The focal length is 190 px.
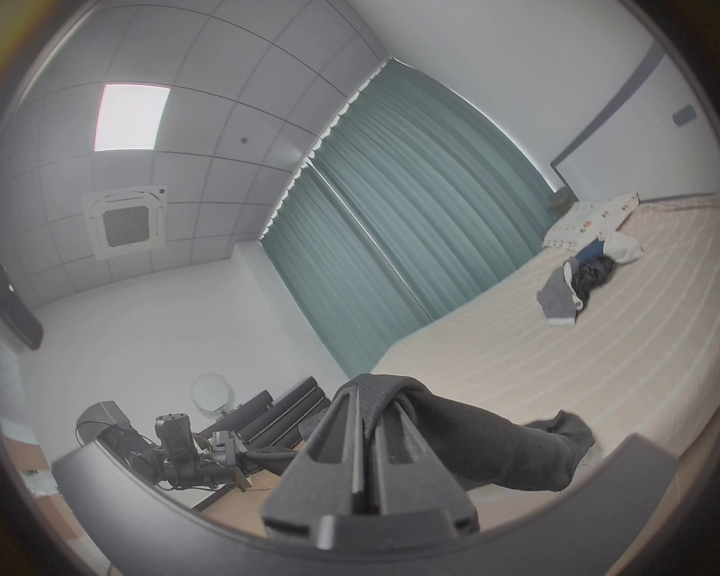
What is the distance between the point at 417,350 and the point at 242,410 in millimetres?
1977

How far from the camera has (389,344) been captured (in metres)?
2.35

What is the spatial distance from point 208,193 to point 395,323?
8.854 ft

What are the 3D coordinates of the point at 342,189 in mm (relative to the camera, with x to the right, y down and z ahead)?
(-202, -1166, 2158)

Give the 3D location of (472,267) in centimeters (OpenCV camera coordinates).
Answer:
(107.0, -19.5, 167.9)

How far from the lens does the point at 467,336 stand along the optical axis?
3.072 ft

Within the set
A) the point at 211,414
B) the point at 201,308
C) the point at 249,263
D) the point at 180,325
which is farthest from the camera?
the point at 249,263

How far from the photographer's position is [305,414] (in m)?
2.13

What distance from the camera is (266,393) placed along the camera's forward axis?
2.00 m

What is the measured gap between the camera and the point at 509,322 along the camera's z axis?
0.73 metres

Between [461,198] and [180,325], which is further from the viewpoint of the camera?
[180,325]

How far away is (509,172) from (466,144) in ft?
1.55

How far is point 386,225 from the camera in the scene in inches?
79.09

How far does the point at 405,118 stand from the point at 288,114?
123.5cm

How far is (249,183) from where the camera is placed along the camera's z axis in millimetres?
2080

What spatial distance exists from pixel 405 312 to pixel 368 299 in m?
0.48

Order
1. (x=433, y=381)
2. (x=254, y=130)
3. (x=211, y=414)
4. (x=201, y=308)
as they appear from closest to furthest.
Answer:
(x=433, y=381), (x=254, y=130), (x=211, y=414), (x=201, y=308)

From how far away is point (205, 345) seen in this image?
208.0 centimetres

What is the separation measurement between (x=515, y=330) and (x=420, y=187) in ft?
5.21

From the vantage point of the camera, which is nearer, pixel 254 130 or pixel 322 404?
pixel 254 130

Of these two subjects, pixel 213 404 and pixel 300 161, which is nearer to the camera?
pixel 213 404

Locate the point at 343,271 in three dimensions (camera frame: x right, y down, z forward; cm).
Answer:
(-19.4, -21.1, 242.3)

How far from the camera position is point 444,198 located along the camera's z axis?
1648mm
